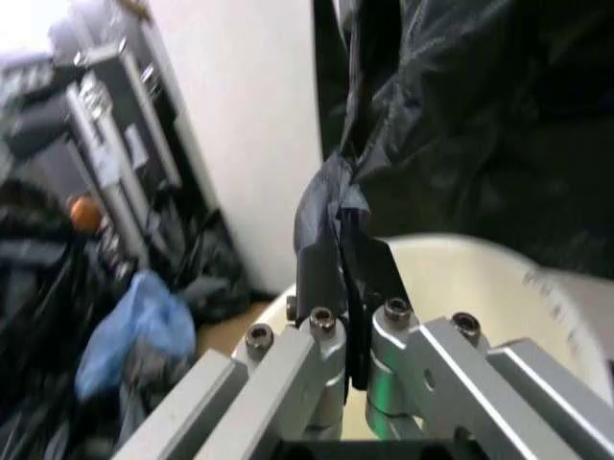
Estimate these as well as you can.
Point <291, 202> appears at a camera distance of 707 millimeters.
The camera sees point <174, 253> at a depth of 913 millimeters.
The direct distance between point <291, 202> and point <570, 320> works out to 545 millimeters.
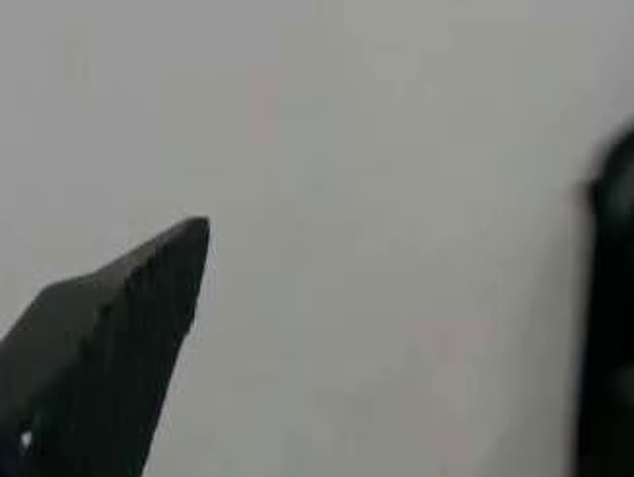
Point <440, 178> appears at a camera distance of 416 millimeters.
The camera sees point <82, 407> at a depth of 88 millimeters.
The direct distance between point <337, 174> and point <321, 254> works out to 42 millimeters.
